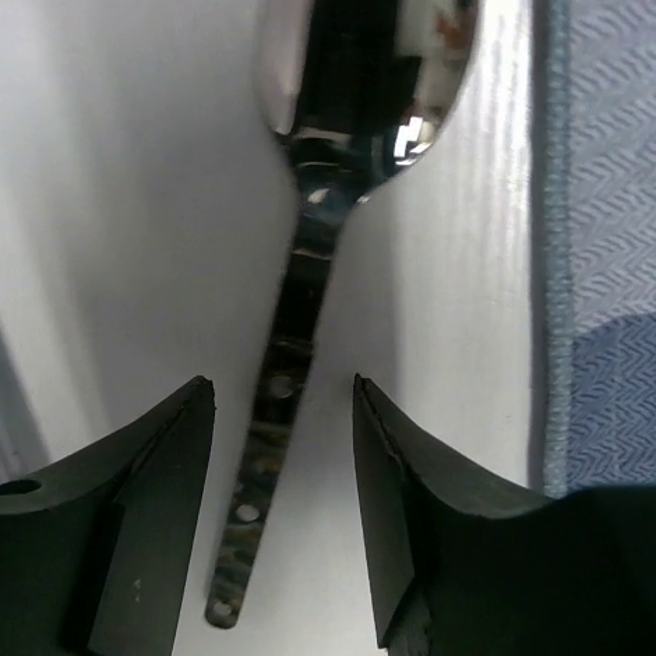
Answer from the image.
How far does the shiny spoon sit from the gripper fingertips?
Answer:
I estimate 3.3 inches.
